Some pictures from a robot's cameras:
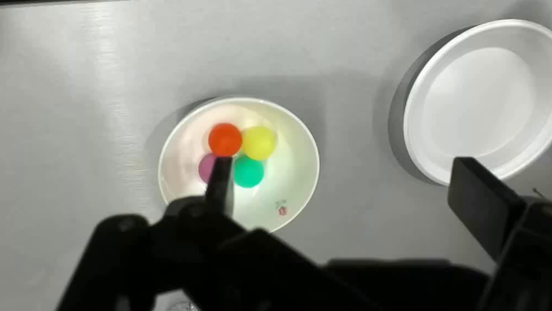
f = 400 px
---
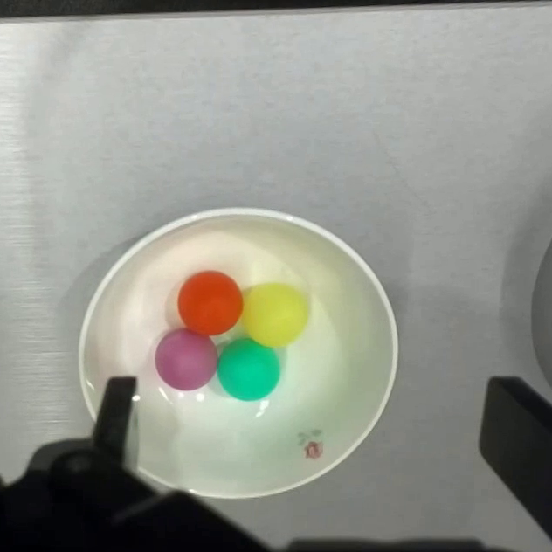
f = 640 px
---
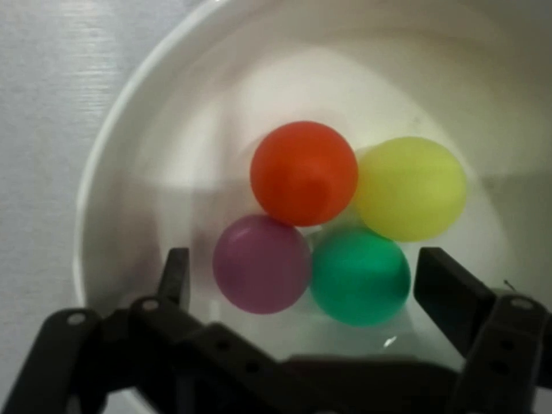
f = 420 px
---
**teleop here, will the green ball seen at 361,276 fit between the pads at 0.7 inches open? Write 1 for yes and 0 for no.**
0

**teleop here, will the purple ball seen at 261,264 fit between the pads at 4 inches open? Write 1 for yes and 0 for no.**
1

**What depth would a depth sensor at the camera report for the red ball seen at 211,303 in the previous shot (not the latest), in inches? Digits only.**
14.7

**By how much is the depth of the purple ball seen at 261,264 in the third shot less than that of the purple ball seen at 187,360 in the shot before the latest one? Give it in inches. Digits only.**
8.9

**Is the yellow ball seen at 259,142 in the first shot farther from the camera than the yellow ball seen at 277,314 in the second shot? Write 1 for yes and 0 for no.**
1

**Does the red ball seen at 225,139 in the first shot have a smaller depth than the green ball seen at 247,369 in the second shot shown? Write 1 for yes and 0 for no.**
0

